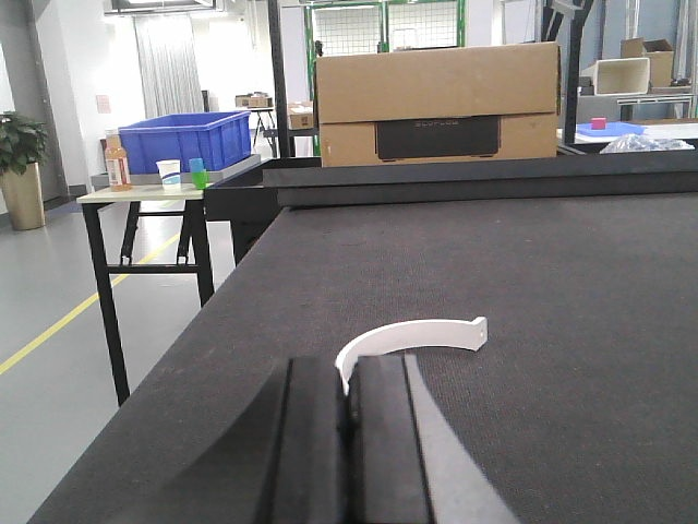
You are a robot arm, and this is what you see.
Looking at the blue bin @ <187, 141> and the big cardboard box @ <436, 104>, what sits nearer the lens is the big cardboard box.
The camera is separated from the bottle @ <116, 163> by 66.4 in.
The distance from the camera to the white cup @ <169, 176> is 65.9 in.
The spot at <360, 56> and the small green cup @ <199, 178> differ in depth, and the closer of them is the spot at <360, 56>.
